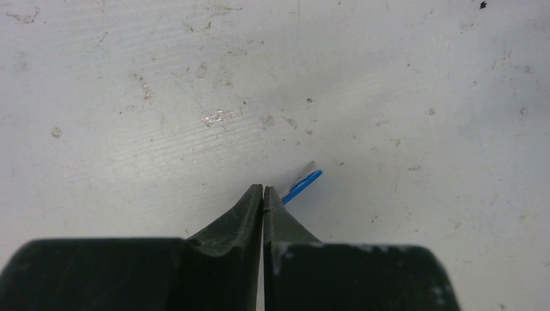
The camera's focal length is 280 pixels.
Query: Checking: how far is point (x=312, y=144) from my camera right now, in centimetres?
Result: 19.6 centimetres
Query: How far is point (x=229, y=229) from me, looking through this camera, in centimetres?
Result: 8.6 centimetres
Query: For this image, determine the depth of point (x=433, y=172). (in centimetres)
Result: 20.6 centimetres
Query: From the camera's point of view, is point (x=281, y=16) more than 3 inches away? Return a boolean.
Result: True
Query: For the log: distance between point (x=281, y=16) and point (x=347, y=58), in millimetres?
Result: 56 millimetres
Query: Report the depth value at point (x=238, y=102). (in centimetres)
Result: 19.1 centimetres
